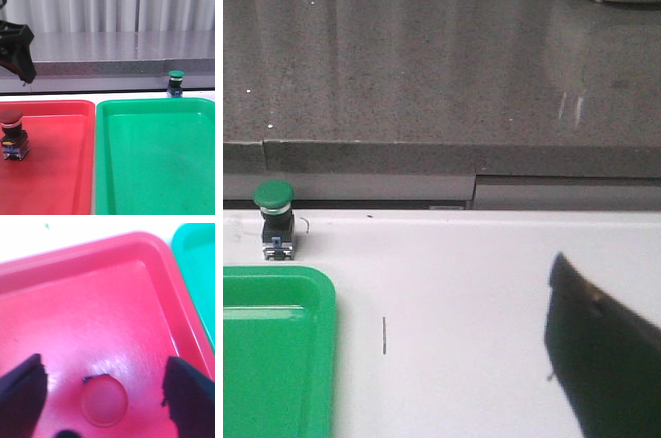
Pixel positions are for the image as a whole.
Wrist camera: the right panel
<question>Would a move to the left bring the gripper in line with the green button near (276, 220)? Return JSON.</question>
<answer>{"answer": true}</answer>
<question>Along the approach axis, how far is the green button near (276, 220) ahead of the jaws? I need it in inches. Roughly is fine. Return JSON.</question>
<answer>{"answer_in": 14}</answer>
